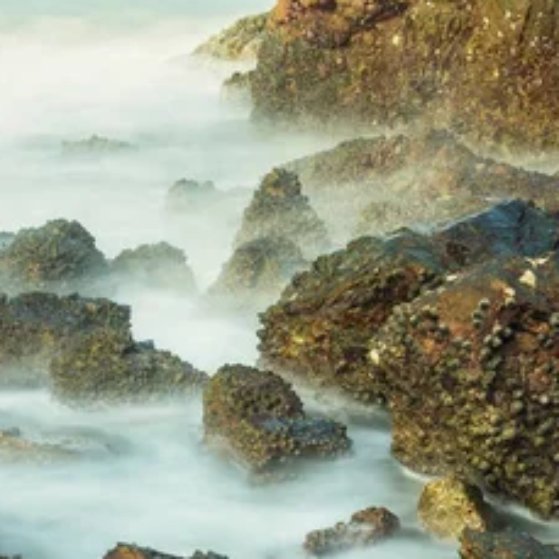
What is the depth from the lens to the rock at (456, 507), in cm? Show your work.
Opposite edges: (416, 513), (494, 513)
Actual span across the view: about 34.4 cm
Span in pixels = 494 - 416 = 78 px
Focal length: about 1730 px
Distance from the camera = focal length * actual span / span in pixels = 1730 * 34.4 / 78 = 763.0 cm
